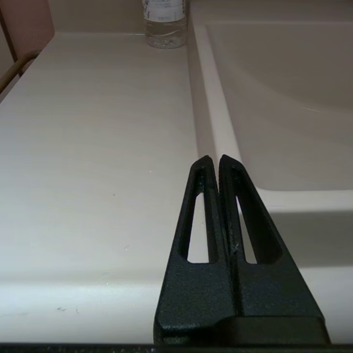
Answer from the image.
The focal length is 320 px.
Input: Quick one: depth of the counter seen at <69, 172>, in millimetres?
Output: 285 millimetres
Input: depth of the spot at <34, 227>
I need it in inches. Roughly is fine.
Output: 9 inches
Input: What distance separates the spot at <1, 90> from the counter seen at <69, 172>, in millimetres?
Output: 244 millimetres
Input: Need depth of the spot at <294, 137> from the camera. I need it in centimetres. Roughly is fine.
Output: 41 centimetres
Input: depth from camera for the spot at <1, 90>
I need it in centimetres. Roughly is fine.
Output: 44 centimetres
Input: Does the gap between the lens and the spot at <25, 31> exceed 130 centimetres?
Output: Nope
